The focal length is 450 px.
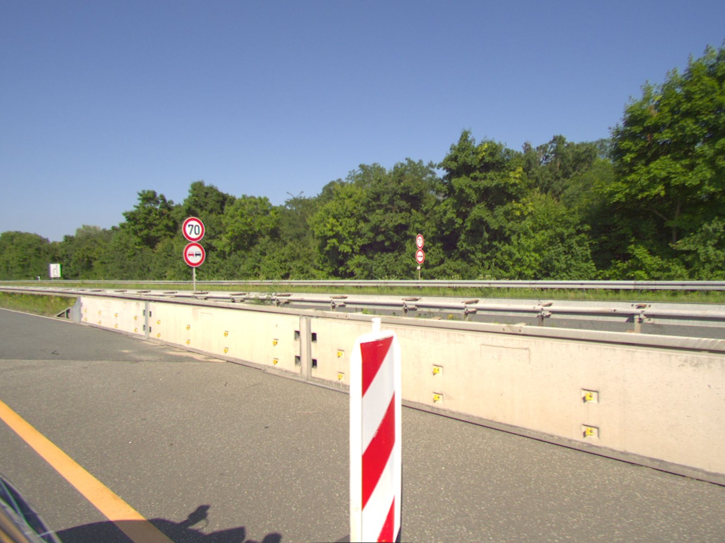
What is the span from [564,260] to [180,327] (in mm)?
18033

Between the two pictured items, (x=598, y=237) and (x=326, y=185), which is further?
(x=326, y=185)

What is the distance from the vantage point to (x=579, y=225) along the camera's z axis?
2165cm

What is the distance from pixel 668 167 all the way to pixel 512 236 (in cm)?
743

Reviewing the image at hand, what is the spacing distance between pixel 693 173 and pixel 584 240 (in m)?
5.15

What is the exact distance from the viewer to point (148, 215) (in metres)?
55.1

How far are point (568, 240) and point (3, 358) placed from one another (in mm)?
21540

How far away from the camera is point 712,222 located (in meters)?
16.9

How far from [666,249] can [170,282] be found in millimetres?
36929

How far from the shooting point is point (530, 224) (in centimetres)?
2268

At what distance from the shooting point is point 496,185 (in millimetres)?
22905

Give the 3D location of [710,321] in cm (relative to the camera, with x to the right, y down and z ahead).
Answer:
(465, 64, 600)

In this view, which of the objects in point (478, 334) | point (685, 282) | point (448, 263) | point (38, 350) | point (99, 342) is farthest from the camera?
point (448, 263)

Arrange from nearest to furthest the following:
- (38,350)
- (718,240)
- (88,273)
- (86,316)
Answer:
(38,350), (86,316), (718,240), (88,273)

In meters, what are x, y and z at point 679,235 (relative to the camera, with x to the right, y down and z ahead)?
(13.56, -1.50, 19.19)

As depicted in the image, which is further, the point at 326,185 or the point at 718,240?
the point at 326,185

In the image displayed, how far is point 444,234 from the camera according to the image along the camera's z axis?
27178mm

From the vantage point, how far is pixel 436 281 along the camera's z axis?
2714 cm

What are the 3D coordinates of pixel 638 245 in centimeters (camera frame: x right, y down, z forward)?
(1217, -113, 1982)

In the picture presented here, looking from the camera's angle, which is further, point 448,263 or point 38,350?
point 448,263

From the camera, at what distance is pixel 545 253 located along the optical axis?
22.2m

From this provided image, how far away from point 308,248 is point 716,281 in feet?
102

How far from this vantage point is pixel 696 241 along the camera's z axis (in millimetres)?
17425
